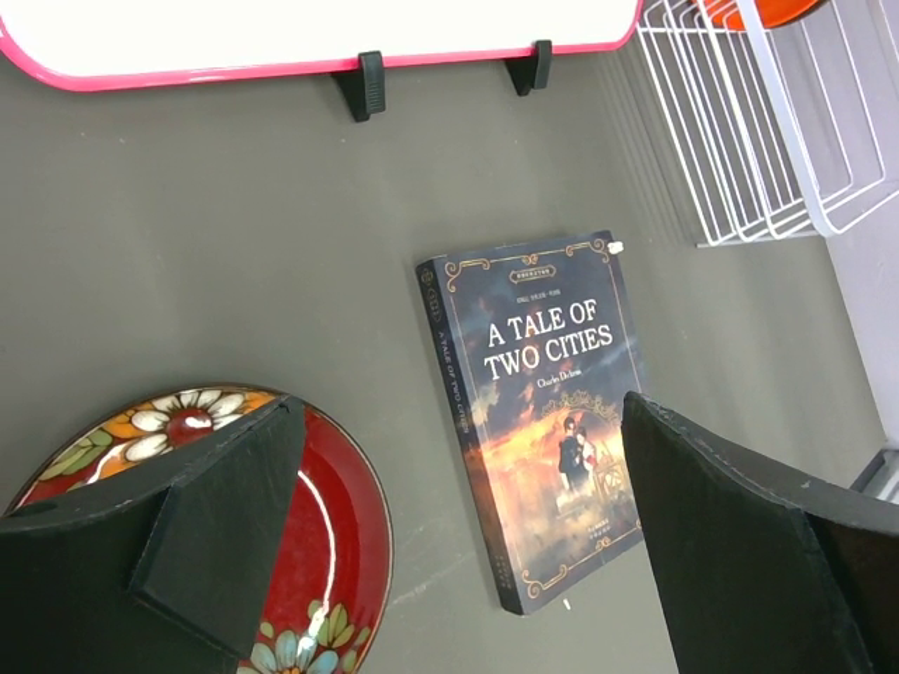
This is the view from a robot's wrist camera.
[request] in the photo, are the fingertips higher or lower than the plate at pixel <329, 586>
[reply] Higher.
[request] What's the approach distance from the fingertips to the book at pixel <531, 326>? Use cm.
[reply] 14.4cm.
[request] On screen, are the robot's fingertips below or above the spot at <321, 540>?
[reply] Above.
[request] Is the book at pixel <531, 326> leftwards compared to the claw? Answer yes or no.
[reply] No.
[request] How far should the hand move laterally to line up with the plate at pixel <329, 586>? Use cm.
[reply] Left 6.2cm.
